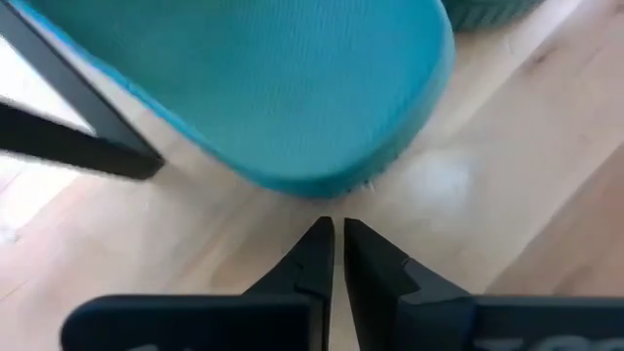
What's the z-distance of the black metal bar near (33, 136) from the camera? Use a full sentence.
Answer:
From the viewpoint of this photo, the black metal bar near (33, 136) is 7 centimetres away.
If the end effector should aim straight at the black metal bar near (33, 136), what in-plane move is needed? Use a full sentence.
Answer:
The planar move that aligns the end effector with the black metal bar near (33, 136) is 7 centimetres to the left and 4 centimetres up.
